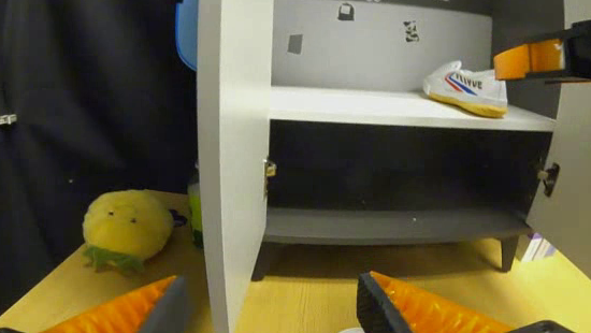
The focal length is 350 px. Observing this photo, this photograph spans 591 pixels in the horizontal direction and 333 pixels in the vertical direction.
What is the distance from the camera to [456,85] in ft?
1.663

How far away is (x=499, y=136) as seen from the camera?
0.604 metres

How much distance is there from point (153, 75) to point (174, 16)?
176 millimetres

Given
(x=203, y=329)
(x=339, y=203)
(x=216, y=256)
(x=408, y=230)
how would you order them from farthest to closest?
(x=339, y=203) → (x=408, y=230) → (x=203, y=329) → (x=216, y=256)

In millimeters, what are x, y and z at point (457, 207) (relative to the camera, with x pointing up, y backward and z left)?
(-89, -550, -281)

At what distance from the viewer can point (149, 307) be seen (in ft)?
0.398

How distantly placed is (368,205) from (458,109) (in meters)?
0.233

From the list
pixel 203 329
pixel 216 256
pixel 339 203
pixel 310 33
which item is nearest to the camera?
pixel 216 256

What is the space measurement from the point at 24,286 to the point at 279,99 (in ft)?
3.359

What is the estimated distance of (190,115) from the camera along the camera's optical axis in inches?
31.90

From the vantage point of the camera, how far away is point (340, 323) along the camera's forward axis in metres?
0.455

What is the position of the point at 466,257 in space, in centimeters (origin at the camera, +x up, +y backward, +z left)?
(-21.1, -59.4, -33.4)

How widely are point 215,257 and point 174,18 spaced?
2.350ft

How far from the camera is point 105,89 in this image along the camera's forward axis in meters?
0.775

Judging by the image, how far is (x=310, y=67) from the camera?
0.691m

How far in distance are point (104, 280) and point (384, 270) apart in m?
0.473

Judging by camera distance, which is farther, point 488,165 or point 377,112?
point 488,165

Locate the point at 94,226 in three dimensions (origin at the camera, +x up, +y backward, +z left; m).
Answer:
(-0.123, -0.487, 0.323)

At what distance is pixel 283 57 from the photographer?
68.8 cm

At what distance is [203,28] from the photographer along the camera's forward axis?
0.173 metres

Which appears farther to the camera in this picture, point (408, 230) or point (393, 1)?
point (393, 1)

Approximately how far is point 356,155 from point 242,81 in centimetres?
50.8
